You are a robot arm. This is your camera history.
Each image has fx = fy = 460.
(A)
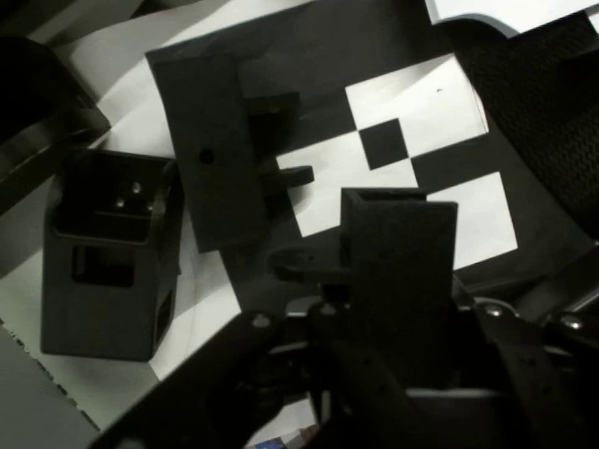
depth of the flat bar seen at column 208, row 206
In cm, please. Around 18.6cm.
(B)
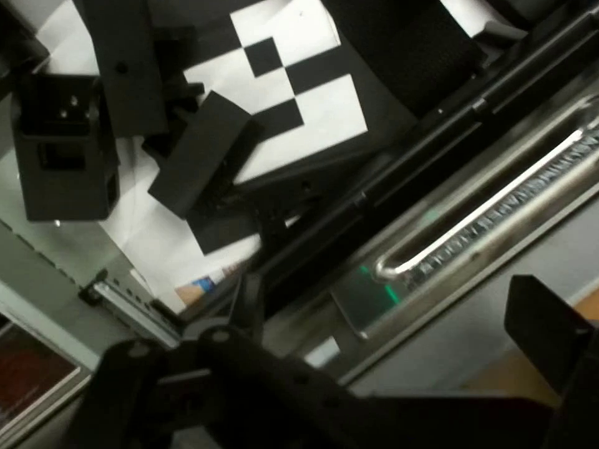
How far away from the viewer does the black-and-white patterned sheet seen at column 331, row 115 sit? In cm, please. 32.5cm, roughly.
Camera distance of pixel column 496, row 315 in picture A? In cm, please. I'd say 12.6cm.
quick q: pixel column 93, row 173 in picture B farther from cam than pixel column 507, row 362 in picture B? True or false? true
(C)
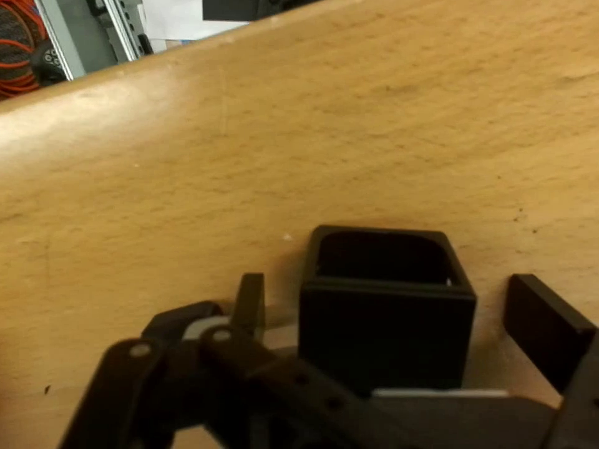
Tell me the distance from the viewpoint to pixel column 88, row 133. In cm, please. Approximately 15.6cm.
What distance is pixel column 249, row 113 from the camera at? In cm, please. 14.7cm from the camera.
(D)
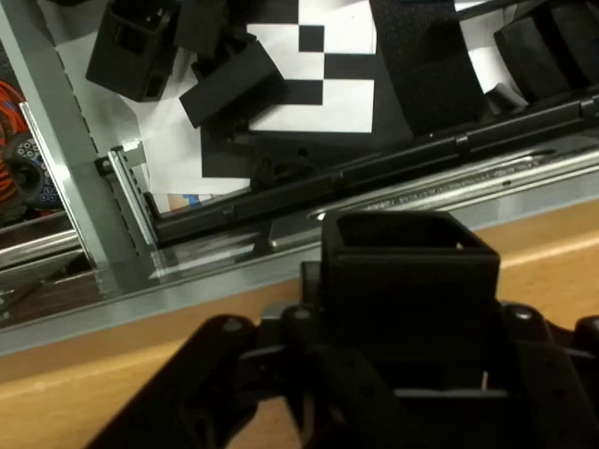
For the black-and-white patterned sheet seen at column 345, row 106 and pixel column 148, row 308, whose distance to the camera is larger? The farther one is the black-and-white patterned sheet seen at column 345, row 106.
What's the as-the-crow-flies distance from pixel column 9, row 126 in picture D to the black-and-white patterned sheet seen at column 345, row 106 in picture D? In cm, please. Just about 102.0cm.
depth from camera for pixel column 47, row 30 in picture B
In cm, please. Maybe 27.6cm.
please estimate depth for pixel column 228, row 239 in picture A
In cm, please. It's roughly 19.0cm from the lens.
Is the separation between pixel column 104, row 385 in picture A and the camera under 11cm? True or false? false
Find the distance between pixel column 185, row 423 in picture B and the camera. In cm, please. 11.3cm or so.
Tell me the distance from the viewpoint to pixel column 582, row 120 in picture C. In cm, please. The depth is 13.7cm.
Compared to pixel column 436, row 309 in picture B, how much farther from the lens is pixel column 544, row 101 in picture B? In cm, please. Approximately 9.3cm.
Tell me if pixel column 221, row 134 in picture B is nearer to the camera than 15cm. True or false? false
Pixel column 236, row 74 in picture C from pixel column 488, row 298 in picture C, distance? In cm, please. They're about 11.4cm apart.
